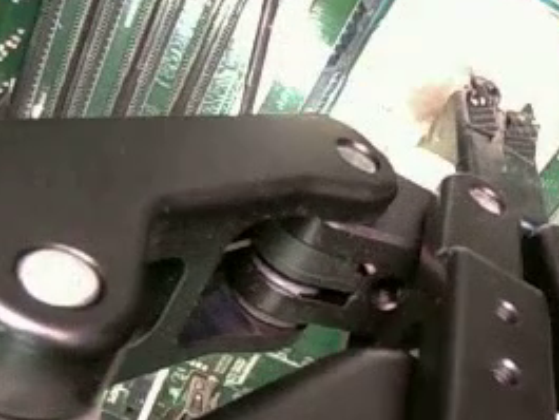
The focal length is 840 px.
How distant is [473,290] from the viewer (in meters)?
0.097

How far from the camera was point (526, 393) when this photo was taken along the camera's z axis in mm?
84

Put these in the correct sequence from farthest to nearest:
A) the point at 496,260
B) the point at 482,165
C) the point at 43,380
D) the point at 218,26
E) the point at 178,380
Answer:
the point at 178,380
the point at 218,26
the point at 482,165
the point at 496,260
the point at 43,380

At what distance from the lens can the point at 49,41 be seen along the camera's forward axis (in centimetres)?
17.2

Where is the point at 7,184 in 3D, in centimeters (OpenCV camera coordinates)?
(-2.5, -0.2, 8.5)

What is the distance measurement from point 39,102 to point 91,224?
0.101 metres

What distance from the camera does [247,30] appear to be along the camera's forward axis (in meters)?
0.167

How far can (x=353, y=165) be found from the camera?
0.119 m

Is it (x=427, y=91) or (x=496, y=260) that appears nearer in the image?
(x=496, y=260)

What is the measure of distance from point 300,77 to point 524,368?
9.4 centimetres

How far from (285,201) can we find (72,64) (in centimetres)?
8.2

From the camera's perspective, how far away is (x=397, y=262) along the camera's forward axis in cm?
12.1

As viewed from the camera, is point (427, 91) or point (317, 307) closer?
point (317, 307)

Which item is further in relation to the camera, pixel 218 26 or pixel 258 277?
pixel 218 26

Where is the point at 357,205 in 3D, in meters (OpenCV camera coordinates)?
(0.011, 0.000, 0.116)

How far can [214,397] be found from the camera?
0.223m

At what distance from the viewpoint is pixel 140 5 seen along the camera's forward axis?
0.167 metres

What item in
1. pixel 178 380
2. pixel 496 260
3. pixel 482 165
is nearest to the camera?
pixel 496 260

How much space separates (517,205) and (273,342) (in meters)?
0.050

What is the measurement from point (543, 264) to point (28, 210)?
7.6 centimetres

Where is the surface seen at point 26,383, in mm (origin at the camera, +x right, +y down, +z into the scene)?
(-21, 15, 74)

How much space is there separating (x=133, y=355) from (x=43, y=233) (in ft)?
0.084

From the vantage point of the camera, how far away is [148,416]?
23.0 centimetres
